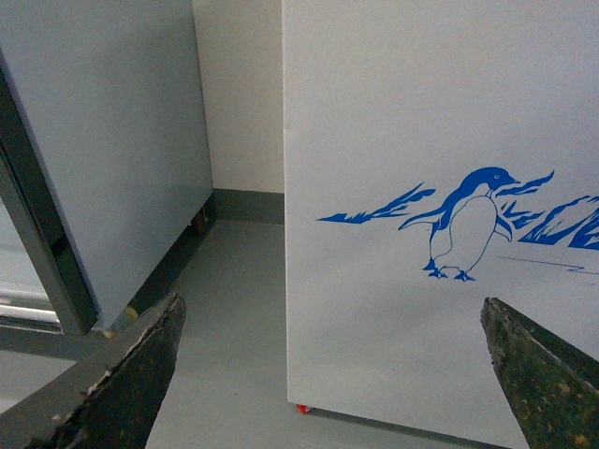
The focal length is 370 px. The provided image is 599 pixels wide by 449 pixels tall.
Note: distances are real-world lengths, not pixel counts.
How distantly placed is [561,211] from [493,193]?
6.4 centimetres

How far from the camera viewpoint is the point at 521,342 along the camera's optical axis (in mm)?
83

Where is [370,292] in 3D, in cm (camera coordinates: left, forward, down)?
(-8.1, 42.6, 7.1)

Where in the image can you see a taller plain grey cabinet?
[103,159]

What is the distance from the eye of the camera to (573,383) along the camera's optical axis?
0.070 meters

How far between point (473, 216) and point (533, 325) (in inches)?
11.70

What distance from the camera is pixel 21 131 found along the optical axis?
0.440 metres

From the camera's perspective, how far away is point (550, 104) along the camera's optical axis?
0.295 m

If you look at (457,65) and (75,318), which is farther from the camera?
(75,318)

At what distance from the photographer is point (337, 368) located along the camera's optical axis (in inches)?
20.16

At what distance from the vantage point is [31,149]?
1.498 feet

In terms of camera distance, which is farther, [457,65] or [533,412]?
[457,65]

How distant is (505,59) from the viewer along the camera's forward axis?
284 mm

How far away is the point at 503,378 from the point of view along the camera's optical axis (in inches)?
3.56

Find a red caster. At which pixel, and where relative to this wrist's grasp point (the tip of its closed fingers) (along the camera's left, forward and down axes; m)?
(303, 408), offset (0.001, 0.509, 0.272)

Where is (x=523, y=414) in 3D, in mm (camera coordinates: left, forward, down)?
(-51, 84, 42)

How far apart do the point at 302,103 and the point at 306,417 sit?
0.496m

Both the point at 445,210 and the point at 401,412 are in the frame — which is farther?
the point at 401,412

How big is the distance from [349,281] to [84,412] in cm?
37.6
